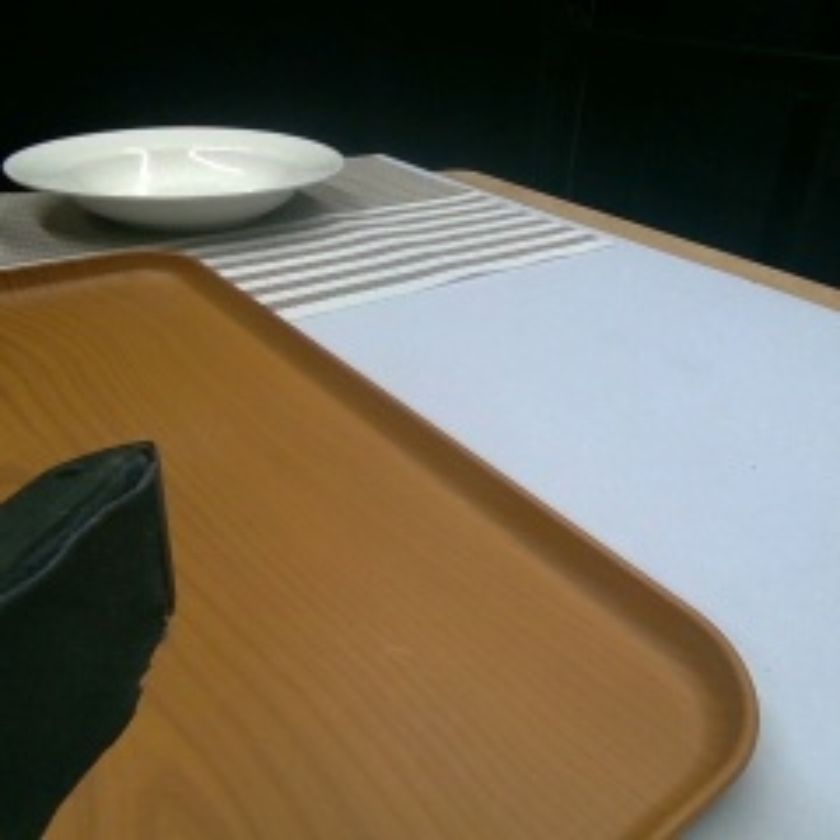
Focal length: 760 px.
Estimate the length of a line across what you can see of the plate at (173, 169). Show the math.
True size ~ 19.2 cm
Opposite edges: (8, 178), (330, 178)
Size in the image = 330 - 8 = 322 px
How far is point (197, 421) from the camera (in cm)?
28.3
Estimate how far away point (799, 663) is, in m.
0.202
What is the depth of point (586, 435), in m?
0.298
